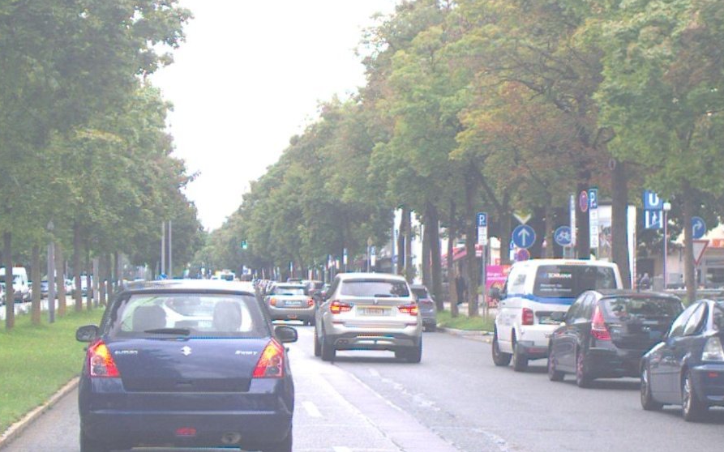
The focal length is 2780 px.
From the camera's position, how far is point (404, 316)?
50794 millimetres

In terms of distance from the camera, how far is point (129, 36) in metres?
39.5

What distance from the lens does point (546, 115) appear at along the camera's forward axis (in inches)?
2375

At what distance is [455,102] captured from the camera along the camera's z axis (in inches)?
3115

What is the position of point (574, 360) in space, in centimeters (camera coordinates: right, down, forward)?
(334, 210, 4382)

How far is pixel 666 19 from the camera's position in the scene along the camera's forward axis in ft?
131

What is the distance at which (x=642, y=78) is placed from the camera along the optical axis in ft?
162

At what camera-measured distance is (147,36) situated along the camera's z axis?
39.6m

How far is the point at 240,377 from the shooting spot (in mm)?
20637

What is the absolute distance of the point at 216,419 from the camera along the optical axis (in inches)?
810
